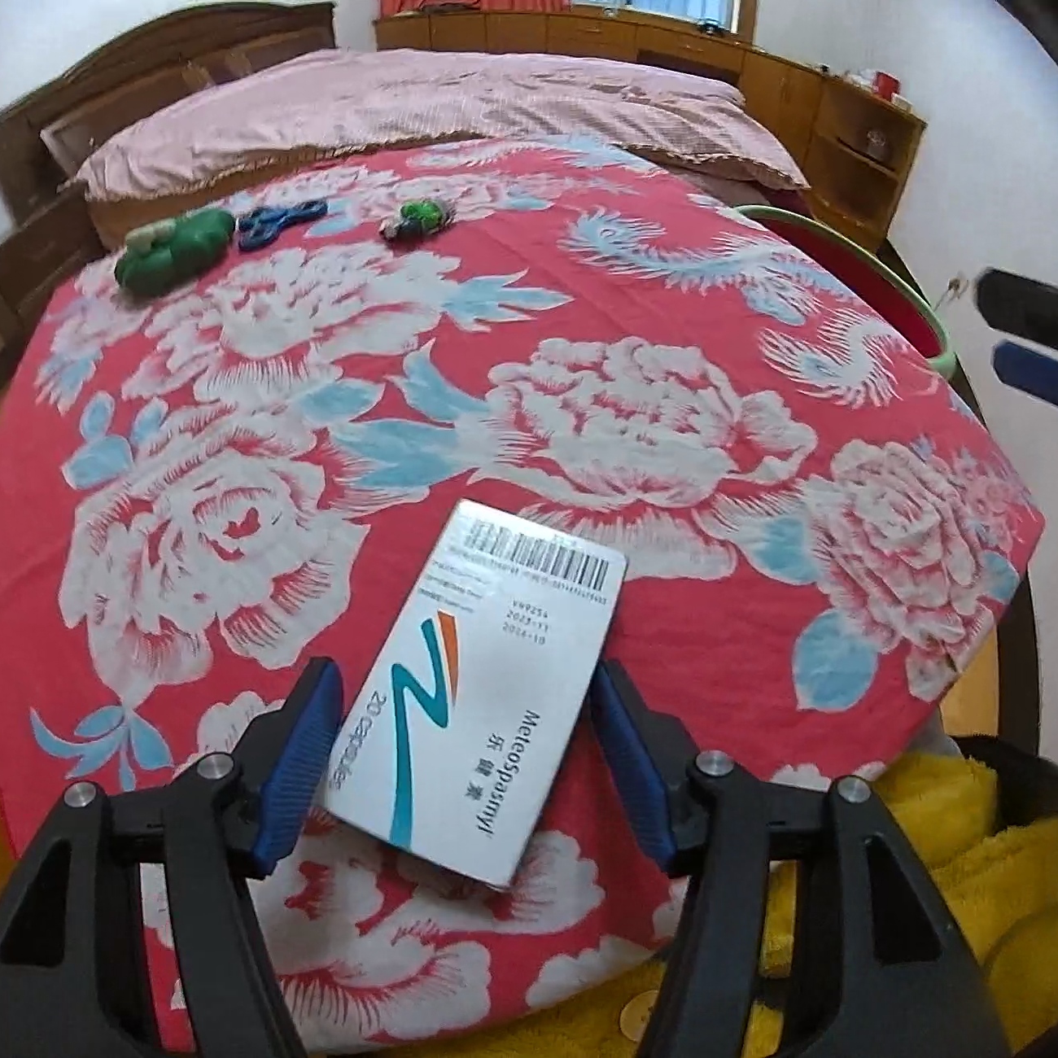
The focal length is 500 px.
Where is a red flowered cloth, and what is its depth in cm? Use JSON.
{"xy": [560, 269], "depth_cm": 23.3}
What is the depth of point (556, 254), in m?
0.242
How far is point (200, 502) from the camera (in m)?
0.166
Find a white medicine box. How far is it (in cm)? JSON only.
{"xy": [487, 692], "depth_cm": 11.0}
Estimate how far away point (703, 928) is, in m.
0.043
